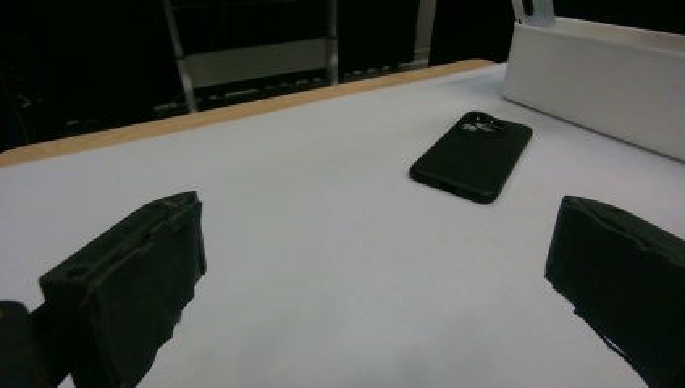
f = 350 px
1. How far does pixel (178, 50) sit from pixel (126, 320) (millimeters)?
1673 millimeters
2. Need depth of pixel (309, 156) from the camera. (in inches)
13.7 inches
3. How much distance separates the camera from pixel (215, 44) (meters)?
1.693 meters
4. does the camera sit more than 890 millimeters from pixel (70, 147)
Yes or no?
no
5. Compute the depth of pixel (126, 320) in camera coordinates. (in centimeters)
6.1 centimeters
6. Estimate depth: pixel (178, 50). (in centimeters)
146.8 centimeters
